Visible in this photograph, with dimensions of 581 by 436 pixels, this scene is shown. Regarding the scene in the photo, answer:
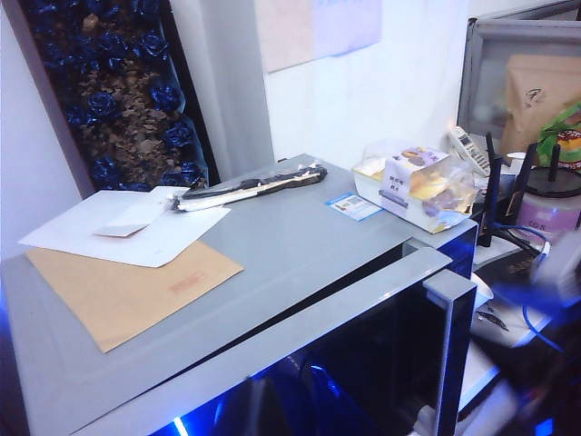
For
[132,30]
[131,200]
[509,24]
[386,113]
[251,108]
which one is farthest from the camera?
[509,24]

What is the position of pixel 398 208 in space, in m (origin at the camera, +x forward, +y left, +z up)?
(0.473, -0.115, 0.012)

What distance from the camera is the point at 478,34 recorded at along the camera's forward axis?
3.872 ft

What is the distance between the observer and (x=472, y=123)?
4.238 feet

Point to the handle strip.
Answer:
(450, 337)

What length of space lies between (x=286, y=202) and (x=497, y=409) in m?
0.60

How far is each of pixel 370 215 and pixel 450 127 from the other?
764 millimetres

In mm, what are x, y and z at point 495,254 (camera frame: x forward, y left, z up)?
(765, -364, -66)

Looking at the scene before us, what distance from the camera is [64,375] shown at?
31.8 cm

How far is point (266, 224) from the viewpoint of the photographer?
0.49 metres

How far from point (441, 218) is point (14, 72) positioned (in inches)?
26.08

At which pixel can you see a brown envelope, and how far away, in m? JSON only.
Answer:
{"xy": [126, 282], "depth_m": 0.411}

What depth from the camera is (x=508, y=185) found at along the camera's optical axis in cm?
86.0

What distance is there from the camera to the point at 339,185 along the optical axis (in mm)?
565

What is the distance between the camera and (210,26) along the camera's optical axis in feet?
2.56

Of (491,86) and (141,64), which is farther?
(491,86)

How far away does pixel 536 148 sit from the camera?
836 millimetres

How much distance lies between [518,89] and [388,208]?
2.616ft

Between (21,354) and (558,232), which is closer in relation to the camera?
(21,354)
